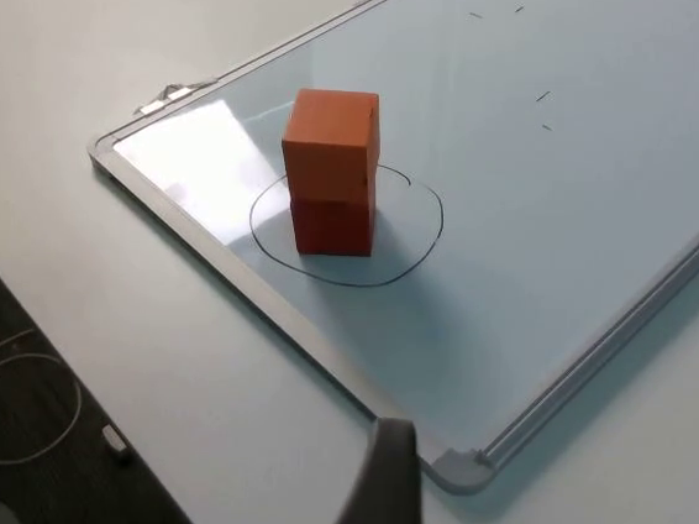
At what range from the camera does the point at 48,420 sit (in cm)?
140.3

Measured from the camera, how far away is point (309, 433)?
1.395 feet

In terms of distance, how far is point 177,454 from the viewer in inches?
16.49

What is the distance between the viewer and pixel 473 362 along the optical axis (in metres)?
0.45

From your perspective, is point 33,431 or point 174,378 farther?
point 33,431

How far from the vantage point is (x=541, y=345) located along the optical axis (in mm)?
457

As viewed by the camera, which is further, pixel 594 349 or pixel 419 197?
pixel 419 197

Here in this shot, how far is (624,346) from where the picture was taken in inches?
18.20

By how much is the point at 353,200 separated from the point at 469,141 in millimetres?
161

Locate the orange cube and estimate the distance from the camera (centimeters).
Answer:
(332, 139), 43.3 centimeters

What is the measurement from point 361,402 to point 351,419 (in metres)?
0.01

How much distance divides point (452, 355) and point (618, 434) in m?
0.10

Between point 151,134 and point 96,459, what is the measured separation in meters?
0.92

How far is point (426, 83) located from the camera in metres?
0.63

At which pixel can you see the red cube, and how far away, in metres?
(331, 226), 0.482 metres

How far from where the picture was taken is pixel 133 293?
0.50m

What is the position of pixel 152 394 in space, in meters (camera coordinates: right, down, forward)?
(-0.116, 0.079, 0.444)

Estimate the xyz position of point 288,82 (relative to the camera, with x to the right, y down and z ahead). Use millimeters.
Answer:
(-52, -153, 642)

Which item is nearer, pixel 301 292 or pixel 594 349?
pixel 594 349
